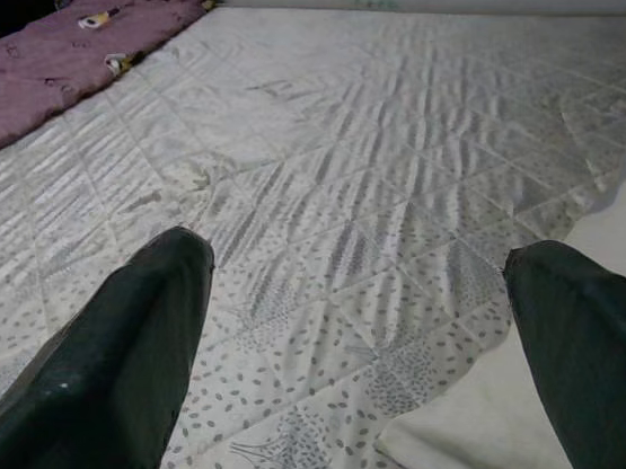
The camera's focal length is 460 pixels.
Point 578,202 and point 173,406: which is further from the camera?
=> Point 578,202
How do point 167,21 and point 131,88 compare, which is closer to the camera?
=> Point 131,88
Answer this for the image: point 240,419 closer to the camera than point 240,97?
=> Yes
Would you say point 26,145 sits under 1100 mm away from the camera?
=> Yes
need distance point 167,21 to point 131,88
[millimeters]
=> 349 mm
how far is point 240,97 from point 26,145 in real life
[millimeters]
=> 404 mm
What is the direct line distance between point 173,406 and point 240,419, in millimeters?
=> 378 mm
